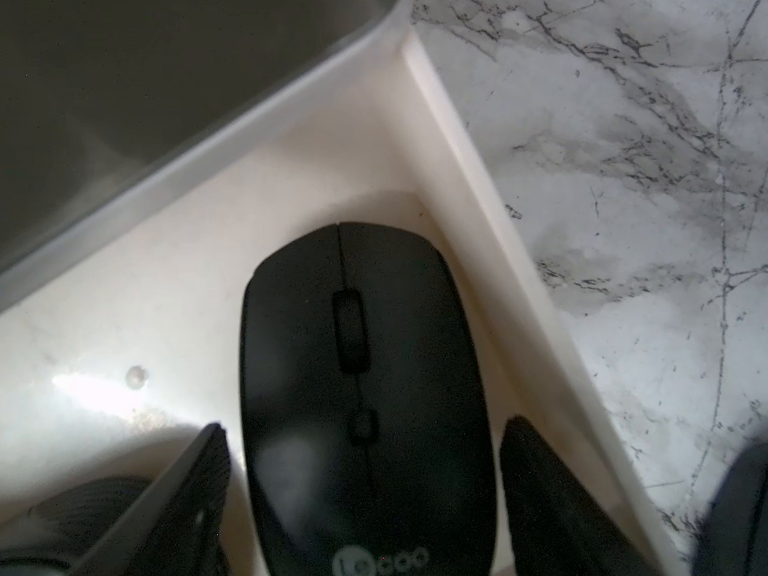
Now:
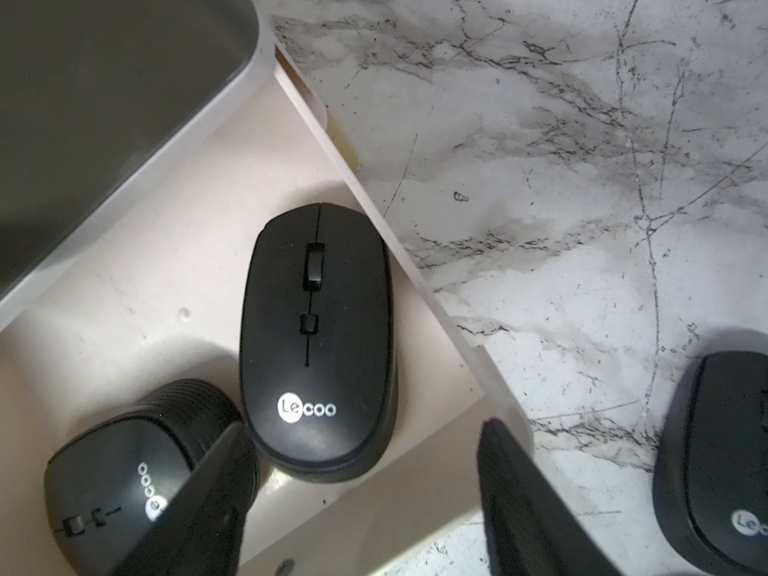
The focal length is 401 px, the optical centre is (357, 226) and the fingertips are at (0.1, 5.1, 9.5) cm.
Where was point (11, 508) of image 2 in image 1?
out of view
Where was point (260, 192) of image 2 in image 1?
[278, 204]
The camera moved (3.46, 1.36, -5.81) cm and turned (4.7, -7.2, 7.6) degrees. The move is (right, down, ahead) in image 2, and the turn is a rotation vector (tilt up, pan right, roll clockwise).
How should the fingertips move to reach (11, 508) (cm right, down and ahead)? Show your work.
In image 1: out of view, so can't triangulate
Estimated depth ≈ 15.7 cm
Right of the camera ≈ -13.6 cm
Down from the camera ≈ 10.4 cm
Offset = (right, down, depth) - fingertips = (-13.6, 10.4, 15.7) - (0.1, 5.1, 9.5) = (-13.7, 5.3, 6.2) cm
Between the fingers? no
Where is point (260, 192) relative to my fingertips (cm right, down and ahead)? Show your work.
In image 1: (278, 204)
Lens distortion: small
Without the rotation = (278, 204) rotated by (-4.7, 7.2, -7.6) degrees = (329, 244)
Disparity in x = 329 - 260 = 69 px
Pixels from centre = 329 - 357 = -28 px
Depth = (focal length * move right - pixels from centre * move ahead) / disparity = (401 * 3.46 - (-28) * (-5.81)) / 69 = (1387.46 - 162.68) / 69 = 1224.78 / 69 = 17.8 cm
Right of the camera = (x - centre x) * depth / focal length = (260 - 357) * 17.8 / 401 = -4.3 cm
Down from the camera = (y - centre y) * depth / focal length = (192 - 226) * 17.8 / 401 = -1.5 cm
Offset = (right, down, depth) - fingertips = (-4.3, -1.5, 17.8) - (0.1, 5.1, 9.5) = (-4.4, -6.6, 8.3) cm
Between the fingers? no
